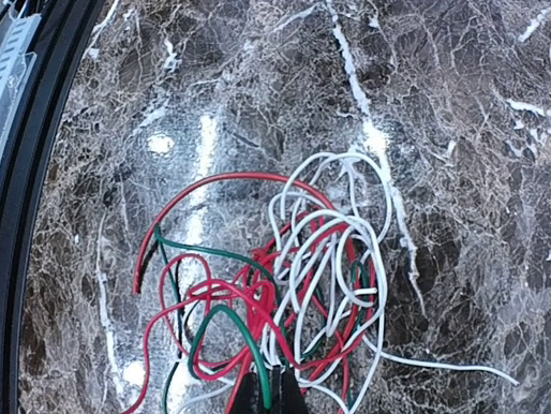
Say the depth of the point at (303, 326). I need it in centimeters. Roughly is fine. 17
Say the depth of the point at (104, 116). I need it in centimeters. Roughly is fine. 22
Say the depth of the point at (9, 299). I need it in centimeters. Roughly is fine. 20
